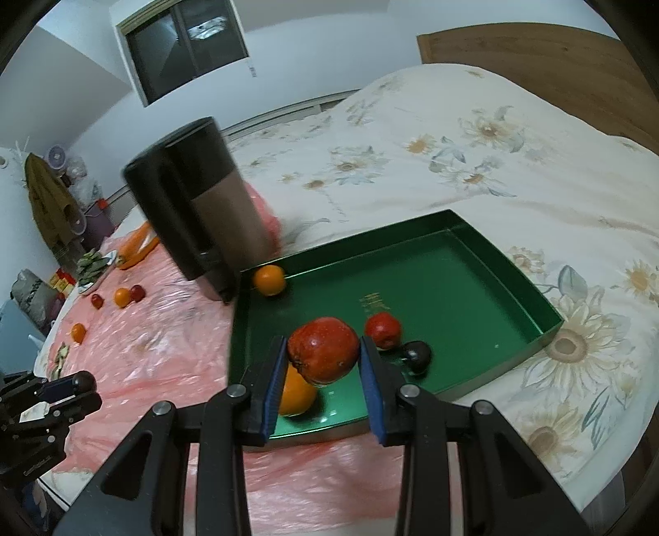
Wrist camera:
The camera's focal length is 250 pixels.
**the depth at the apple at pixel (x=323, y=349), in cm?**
It's about 10.4 centimetres away.

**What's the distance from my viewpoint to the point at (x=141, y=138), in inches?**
About 57.6 inches.

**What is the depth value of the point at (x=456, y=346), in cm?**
It's 20.0 centimetres away.

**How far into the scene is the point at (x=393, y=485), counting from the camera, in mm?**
That's 124 millimetres.

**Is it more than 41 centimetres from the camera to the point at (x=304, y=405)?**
No.

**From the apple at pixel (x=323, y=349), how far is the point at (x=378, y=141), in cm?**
My estimate is 67.8 centimetres.

